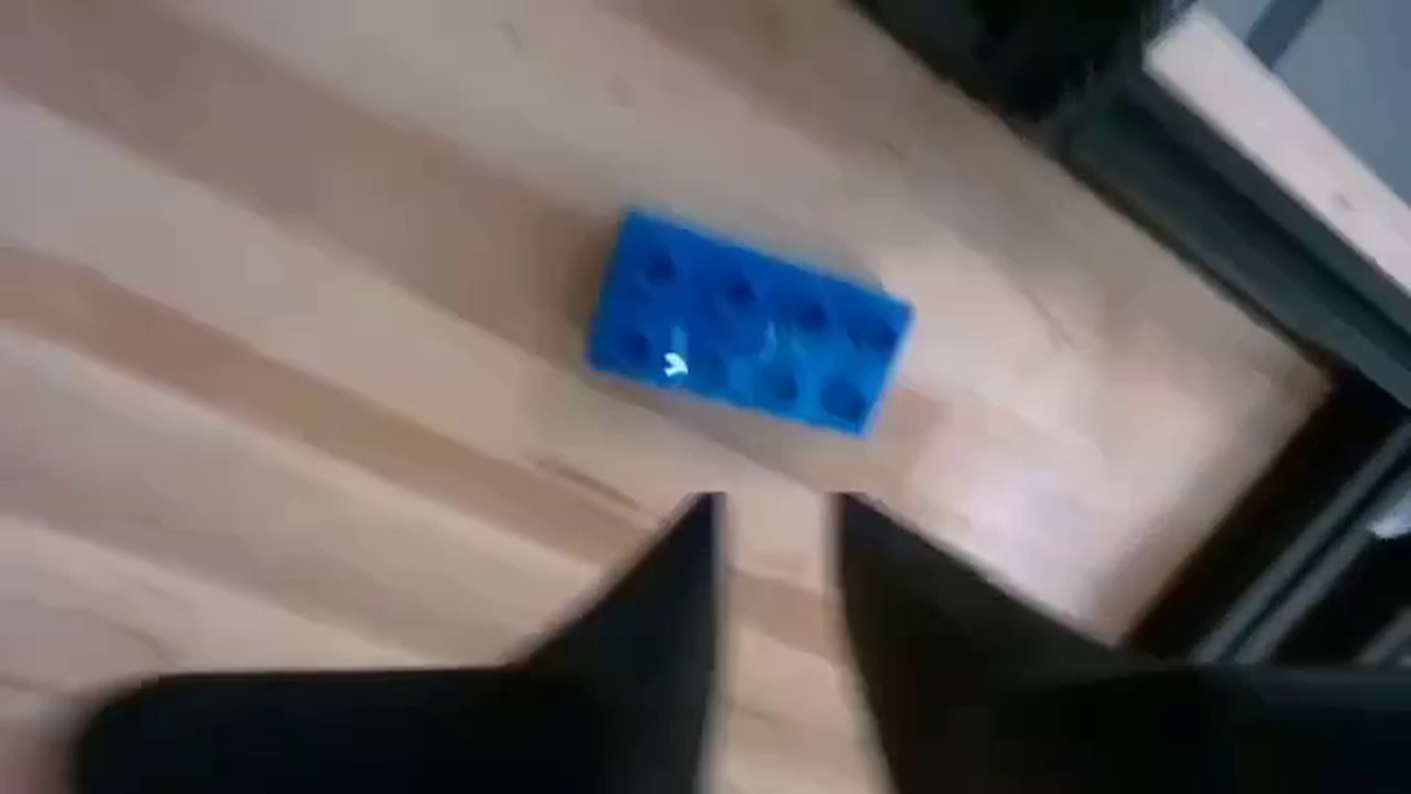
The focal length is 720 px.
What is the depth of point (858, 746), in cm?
22.6
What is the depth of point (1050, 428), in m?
0.195
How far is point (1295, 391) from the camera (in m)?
0.203
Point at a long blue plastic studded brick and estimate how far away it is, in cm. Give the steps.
Location: (728, 327)
Edge pixels: (602, 284), (887, 378)
Size in the image = √((887 - 602)² + (378 - 284)²) = 300 px
Physical size ≈ 6.6 cm
Distance = focal length · physical size / size in the image = 720 · 6.6 / 300 = 15.8 cm
